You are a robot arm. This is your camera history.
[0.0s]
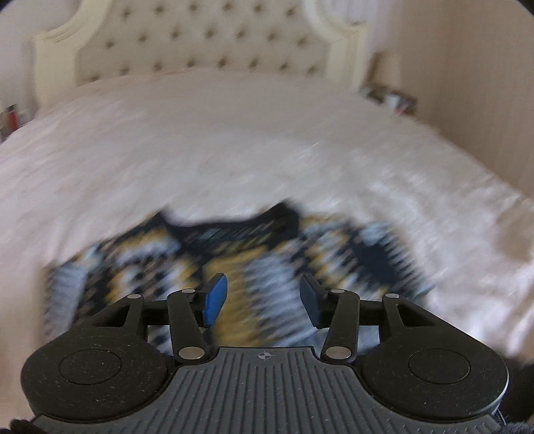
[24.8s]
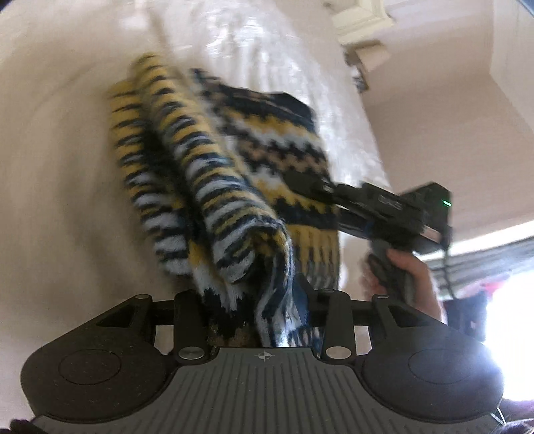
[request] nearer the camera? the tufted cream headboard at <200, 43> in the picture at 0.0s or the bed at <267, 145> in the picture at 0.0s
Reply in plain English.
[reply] I'd say the bed.
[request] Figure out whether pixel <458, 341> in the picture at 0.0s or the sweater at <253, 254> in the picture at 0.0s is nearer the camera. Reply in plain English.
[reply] pixel <458, 341> in the picture at 0.0s
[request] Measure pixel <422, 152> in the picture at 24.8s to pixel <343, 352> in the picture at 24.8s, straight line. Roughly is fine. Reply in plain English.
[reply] About 2.04 metres apart.
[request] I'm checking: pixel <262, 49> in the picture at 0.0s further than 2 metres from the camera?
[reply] No
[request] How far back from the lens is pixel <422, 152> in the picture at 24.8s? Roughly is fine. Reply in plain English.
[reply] Close to 1.58 metres.
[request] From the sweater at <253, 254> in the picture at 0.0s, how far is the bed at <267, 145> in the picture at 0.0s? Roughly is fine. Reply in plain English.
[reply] Around 0.28 metres, point to point.
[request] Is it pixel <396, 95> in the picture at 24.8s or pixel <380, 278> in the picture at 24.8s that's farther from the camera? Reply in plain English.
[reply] It would be pixel <396, 95> in the picture at 24.8s.
